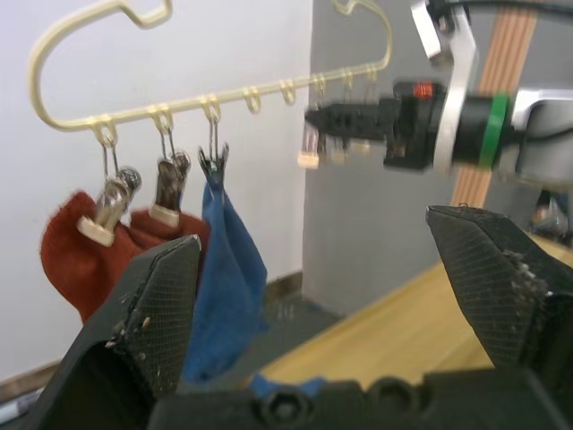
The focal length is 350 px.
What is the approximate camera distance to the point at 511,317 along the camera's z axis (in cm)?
6.8

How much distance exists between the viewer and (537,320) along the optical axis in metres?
0.06

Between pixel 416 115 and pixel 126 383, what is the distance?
0.21 m

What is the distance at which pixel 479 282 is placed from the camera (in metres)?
0.08

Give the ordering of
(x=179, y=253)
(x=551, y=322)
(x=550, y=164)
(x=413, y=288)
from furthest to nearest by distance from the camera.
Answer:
(x=413, y=288), (x=550, y=164), (x=179, y=253), (x=551, y=322)

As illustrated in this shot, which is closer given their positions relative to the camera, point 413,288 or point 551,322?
point 551,322

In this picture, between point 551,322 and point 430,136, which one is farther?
point 430,136

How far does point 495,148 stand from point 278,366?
0.26 metres

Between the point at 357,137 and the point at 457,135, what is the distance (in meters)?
0.06

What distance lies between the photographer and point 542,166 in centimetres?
20.2

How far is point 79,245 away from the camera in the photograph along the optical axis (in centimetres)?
19.1

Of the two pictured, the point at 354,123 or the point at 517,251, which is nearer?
the point at 517,251

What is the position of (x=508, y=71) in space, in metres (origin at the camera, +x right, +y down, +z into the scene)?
(0.274, -0.174, 0.431)

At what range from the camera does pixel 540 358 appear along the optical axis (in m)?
0.06

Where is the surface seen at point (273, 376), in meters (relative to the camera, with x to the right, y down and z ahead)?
(-0.013, 0.155, 0.328)

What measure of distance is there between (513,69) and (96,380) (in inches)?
20.55

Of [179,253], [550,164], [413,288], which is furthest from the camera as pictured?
[413,288]

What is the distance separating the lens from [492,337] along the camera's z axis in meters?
0.07

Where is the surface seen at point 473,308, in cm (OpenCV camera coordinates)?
(4.4, 2.3, 8.3)

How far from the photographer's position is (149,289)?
7.1 centimetres

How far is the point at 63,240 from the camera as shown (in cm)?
18.4

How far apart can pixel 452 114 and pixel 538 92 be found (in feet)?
0.15
